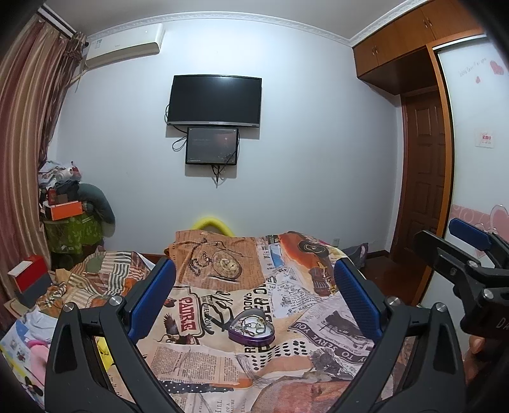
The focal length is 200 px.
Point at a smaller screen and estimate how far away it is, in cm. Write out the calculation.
Location: (212, 145)
Endpoints: (185, 145), (238, 148)
Span in pixels = √((238 − 185)² + (148 − 145)²) = 53 px
Real span ≈ 40.4 cm
Depth = focal length × real span ÷ span in pixels = 200 × 40.4 ÷ 53 = 152.5 cm
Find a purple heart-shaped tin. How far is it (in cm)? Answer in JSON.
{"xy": [251, 330], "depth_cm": 37.3}
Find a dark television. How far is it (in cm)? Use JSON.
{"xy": [215, 100], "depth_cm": 135.1}
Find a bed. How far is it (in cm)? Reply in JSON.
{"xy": [223, 365], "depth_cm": 27.7}
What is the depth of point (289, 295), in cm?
52.7
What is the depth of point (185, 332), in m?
0.348
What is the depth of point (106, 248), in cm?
144.3
